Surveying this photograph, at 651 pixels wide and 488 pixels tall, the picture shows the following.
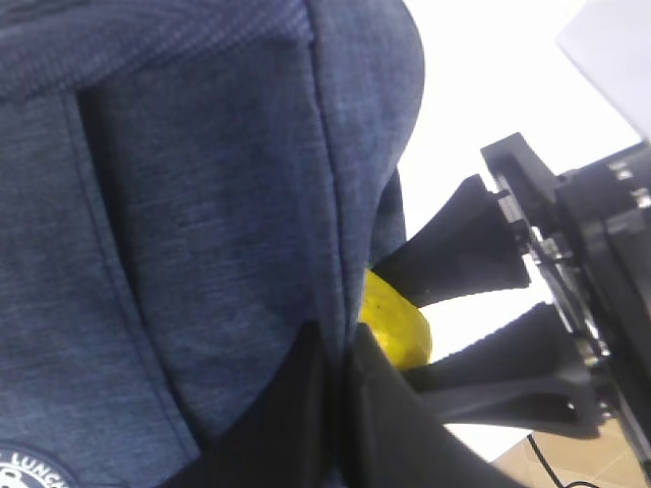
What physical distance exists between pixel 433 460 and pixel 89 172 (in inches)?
3.42

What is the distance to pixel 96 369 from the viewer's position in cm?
12.0

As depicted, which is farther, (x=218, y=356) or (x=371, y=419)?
(x=218, y=356)

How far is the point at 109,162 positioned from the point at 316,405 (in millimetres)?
66

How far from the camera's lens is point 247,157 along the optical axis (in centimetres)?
10.9

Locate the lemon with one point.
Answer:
(396, 325)

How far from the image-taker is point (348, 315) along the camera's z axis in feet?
0.34

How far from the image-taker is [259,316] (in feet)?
0.39

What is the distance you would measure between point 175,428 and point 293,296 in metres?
0.05

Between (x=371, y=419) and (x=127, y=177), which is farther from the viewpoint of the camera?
(x=127, y=177)

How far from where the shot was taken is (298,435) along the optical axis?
2.89 inches

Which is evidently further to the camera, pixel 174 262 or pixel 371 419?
pixel 174 262

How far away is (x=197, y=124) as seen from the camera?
106mm

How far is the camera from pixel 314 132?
0.10m

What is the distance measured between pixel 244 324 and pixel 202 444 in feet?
0.12

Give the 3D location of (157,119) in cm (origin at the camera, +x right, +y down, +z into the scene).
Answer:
(-3.5, -2.3, 10.5)

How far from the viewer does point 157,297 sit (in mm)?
117

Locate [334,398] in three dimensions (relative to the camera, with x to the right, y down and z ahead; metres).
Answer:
(0.002, 0.035, 0.103)
